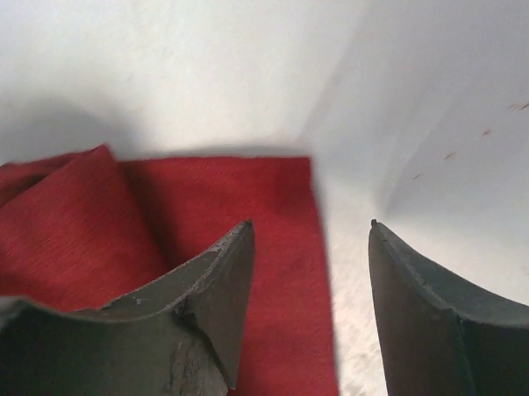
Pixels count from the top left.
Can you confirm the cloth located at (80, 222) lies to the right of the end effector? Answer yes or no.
No

